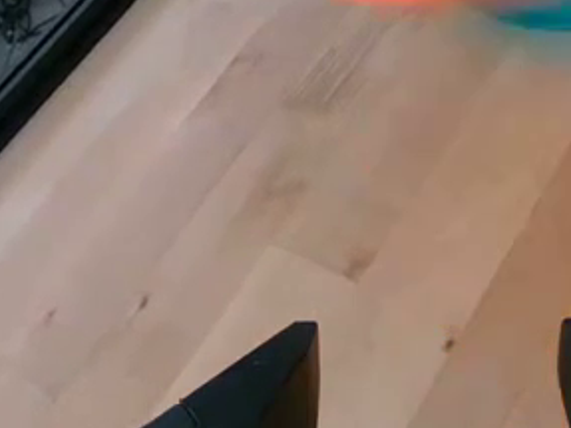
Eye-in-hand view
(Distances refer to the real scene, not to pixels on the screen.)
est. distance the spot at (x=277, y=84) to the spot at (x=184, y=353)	0.143 m
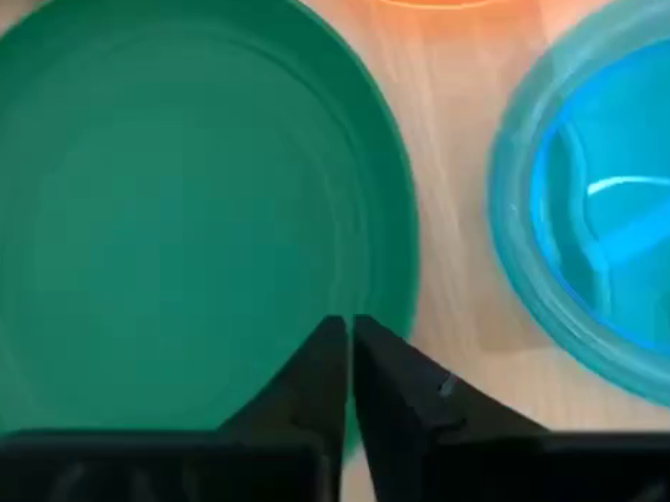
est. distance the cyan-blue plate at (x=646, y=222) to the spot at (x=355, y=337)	0.145 m
